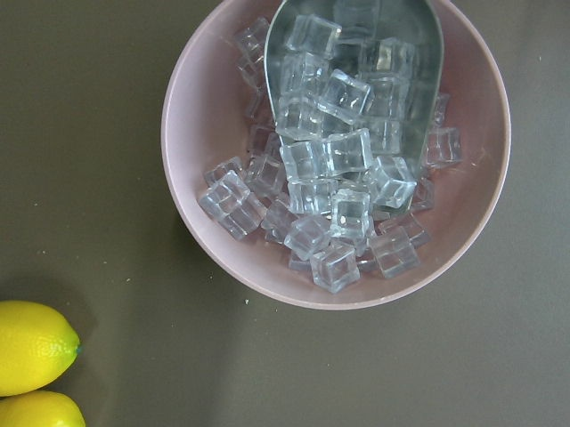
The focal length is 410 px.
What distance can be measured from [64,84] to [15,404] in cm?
24.9

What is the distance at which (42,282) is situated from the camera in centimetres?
34.0

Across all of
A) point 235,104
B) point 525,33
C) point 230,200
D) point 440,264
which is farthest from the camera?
point 525,33

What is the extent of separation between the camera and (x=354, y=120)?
0.243 meters

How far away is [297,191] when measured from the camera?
0.830 ft

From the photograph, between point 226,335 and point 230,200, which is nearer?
point 230,200

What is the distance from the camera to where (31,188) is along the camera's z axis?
1.110ft

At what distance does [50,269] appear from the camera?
340 millimetres

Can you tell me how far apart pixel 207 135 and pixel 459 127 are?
17.1 centimetres

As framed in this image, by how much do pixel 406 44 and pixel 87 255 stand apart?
0.286 m

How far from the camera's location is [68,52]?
0.334m

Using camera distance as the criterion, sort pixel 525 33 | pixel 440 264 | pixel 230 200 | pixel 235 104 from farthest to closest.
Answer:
pixel 525 33, pixel 235 104, pixel 230 200, pixel 440 264

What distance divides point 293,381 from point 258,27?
0.269 metres

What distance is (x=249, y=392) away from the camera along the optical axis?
0.339 metres

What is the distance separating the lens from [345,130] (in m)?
0.246

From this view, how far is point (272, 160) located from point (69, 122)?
18.2 centimetres

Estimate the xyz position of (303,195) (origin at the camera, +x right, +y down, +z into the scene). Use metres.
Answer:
(0.010, -0.010, 0.252)

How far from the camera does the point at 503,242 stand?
331 mm

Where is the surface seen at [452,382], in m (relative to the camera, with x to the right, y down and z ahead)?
(0.136, 0.140, 0.336)

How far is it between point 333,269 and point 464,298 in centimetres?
14.3

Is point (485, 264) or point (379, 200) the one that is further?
point (485, 264)

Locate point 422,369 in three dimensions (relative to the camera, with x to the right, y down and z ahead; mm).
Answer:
(111, 129, 336)

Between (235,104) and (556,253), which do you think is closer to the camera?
(235,104)
